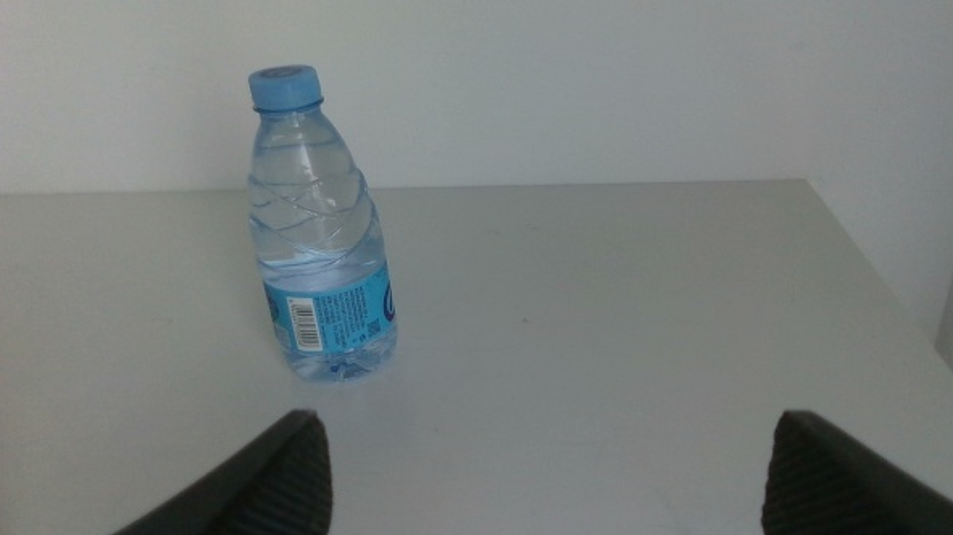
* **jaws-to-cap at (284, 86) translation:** 11.1 cm left / 3.4 cm up / 24.0 cm forward
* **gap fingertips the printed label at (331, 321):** 28.3 cm
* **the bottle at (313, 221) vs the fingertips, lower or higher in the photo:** higher
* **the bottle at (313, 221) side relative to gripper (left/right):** left
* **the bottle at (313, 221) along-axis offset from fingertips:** 24.5 cm
